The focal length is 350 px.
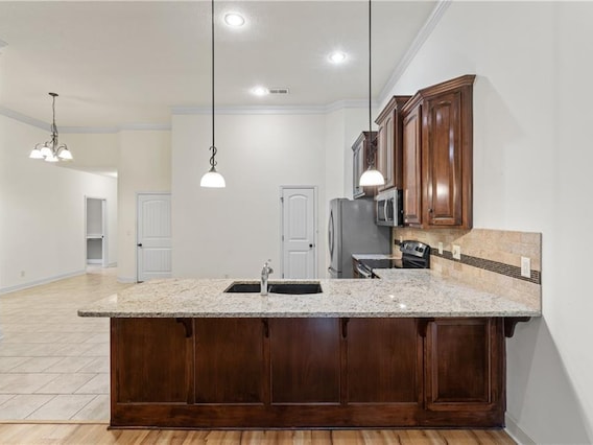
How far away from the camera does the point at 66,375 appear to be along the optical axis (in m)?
3.03

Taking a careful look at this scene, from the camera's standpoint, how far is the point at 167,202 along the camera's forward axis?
7122 millimetres

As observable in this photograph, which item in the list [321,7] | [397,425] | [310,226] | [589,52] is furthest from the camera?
[310,226]

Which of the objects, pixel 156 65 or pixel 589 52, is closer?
pixel 589 52

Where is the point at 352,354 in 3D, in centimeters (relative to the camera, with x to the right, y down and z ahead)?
(35, 84, 222)

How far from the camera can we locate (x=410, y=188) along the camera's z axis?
303 cm

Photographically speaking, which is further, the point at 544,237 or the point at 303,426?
the point at 303,426

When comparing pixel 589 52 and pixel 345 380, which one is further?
pixel 345 380

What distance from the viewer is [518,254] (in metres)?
2.04

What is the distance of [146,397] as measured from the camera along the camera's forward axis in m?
2.22

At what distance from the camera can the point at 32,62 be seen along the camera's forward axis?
170 inches

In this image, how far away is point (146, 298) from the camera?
225 cm

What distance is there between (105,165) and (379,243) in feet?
20.0

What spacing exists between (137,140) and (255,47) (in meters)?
4.14

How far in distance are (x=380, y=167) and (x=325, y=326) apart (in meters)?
2.24

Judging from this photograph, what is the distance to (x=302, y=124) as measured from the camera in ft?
19.2

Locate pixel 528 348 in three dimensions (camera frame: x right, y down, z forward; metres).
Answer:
(1.33, 0.72, 2.00)

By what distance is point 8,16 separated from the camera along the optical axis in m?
3.35

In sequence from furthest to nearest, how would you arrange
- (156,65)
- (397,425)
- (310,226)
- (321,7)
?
1. (310,226)
2. (156,65)
3. (321,7)
4. (397,425)

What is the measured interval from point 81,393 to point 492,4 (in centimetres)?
406

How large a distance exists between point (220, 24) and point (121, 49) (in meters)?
1.33

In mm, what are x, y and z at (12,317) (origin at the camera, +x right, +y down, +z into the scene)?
(-3834, 1273, 4774)

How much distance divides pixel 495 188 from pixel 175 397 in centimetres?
247
